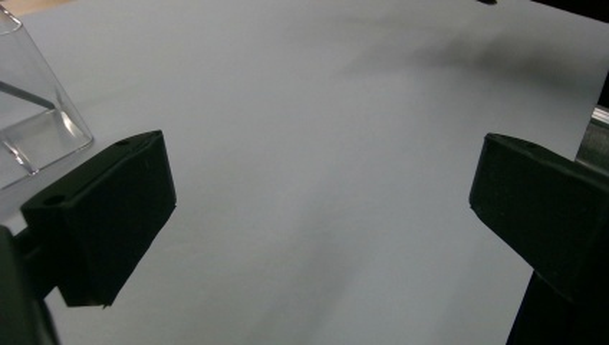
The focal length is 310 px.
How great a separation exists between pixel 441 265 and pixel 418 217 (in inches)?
1.31

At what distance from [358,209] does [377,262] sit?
38 mm

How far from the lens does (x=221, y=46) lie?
0.316 meters

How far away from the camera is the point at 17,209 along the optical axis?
190 mm

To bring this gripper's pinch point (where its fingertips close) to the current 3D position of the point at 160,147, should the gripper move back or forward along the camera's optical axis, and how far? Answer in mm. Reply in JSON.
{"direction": "back", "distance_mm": 22}

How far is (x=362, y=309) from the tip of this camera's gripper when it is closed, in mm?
104

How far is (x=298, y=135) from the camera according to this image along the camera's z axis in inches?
9.69

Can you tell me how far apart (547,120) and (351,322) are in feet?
0.855

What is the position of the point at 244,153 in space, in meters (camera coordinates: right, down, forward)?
(-0.044, -0.015, 0.231)

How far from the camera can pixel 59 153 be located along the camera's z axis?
21.1 cm

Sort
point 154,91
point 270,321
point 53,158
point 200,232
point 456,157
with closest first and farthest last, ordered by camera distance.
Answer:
1. point 270,321
2. point 200,232
3. point 53,158
4. point 456,157
5. point 154,91

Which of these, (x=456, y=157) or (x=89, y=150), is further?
(x=456, y=157)

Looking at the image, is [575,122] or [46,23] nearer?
[575,122]

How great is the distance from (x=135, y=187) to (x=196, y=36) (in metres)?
0.298

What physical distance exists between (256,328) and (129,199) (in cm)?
11.4

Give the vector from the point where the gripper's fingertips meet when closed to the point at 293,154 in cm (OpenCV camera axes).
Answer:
(-1.3, -0.9, 12.6)

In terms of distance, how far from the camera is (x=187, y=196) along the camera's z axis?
205 mm

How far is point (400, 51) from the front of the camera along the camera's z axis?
0.334m

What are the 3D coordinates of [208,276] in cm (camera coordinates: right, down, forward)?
(-5.3, 5.8, 17.3)

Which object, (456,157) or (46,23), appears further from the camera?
(46,23)

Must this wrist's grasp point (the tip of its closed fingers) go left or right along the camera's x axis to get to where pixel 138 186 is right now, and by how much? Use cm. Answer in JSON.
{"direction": "left", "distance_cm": 4.6}

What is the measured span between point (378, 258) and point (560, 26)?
42.6 centimetres

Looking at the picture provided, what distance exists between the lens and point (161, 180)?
8.6 centimetres

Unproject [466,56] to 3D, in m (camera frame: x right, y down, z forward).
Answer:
(0.175, -0.126, 0.336)

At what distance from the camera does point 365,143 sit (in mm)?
247

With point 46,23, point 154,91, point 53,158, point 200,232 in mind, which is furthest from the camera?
point 46,23

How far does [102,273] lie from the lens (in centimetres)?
6.4
